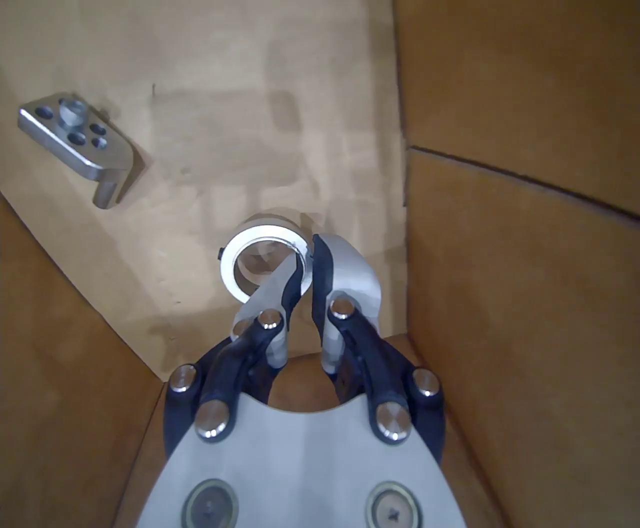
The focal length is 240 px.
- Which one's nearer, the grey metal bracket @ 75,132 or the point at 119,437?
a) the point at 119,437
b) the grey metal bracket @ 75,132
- b
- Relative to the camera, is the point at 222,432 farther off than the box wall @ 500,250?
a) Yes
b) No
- b
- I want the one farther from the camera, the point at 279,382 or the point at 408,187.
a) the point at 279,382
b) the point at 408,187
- a
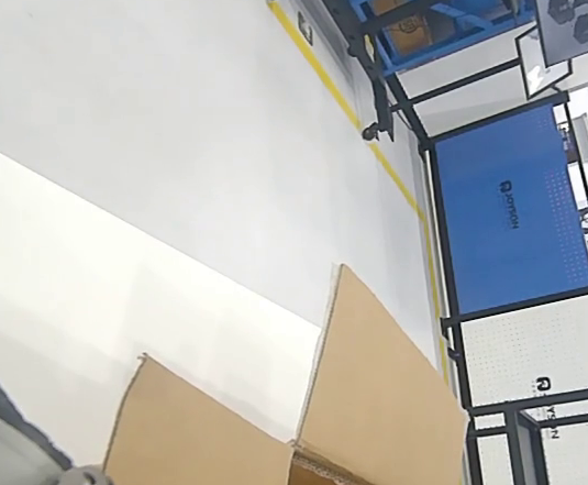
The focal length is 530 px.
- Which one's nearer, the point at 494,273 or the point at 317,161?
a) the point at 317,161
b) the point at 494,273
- a
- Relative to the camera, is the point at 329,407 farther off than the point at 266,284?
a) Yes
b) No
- b
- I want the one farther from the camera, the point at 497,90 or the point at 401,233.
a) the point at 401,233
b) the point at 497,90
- b
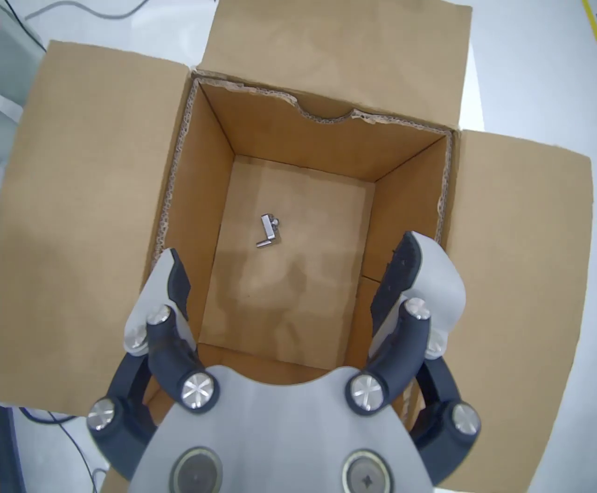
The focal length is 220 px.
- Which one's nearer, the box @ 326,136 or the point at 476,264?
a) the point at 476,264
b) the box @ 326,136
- a
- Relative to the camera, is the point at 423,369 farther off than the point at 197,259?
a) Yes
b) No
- b
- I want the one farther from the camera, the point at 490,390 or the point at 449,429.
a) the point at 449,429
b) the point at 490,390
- b
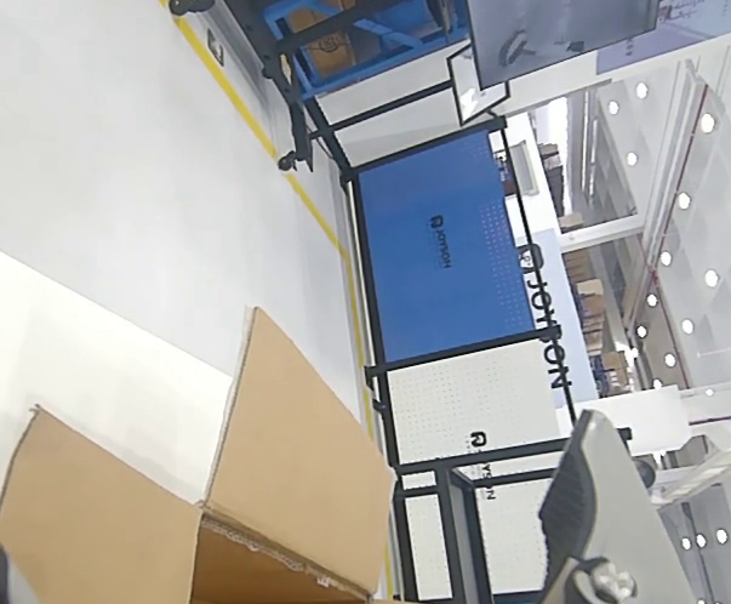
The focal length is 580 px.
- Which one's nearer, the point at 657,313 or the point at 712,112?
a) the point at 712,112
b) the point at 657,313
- a
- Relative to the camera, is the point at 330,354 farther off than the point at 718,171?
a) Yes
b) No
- b
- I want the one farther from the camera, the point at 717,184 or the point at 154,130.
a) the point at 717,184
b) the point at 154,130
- a
